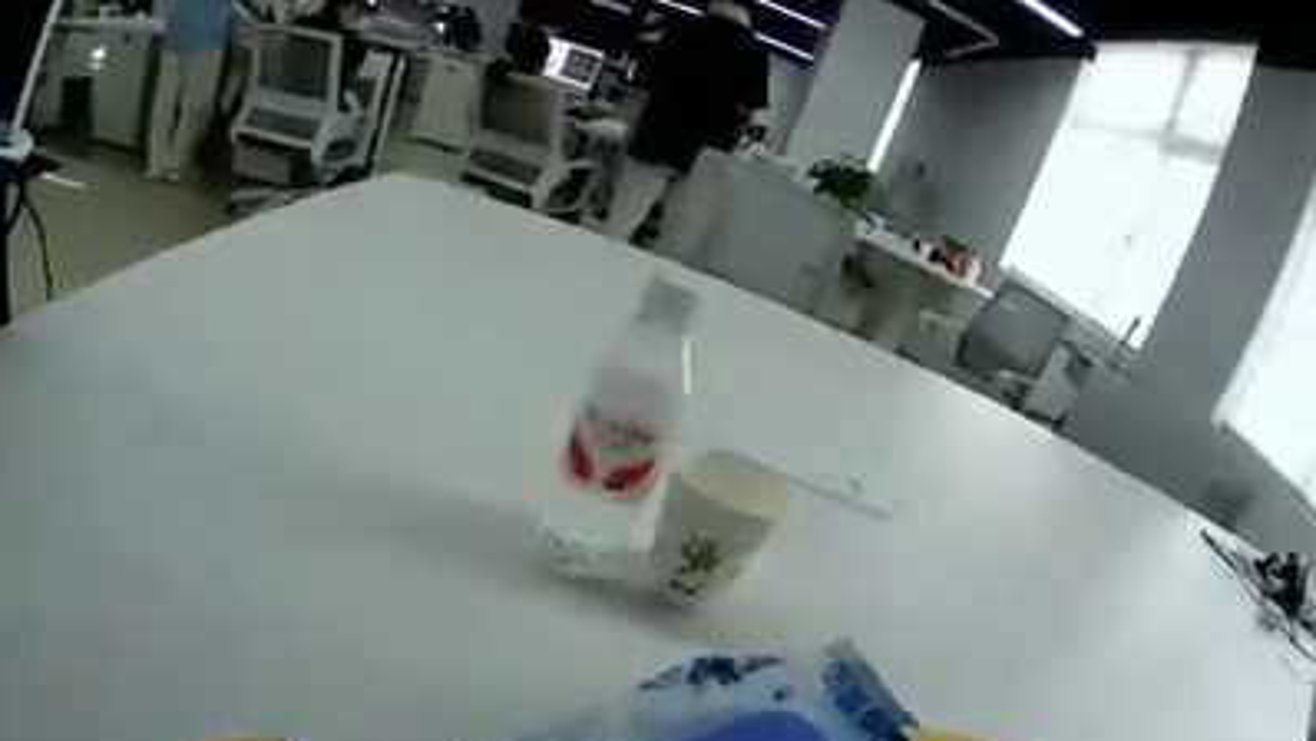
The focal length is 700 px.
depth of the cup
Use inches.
15.5 inches.
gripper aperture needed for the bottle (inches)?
1.9 inches.
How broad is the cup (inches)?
2.3 inches.
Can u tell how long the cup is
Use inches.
3.7 inches.
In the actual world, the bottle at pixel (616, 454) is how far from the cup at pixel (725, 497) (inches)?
3.2 inches.
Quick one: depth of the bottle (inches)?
13.9 inches.
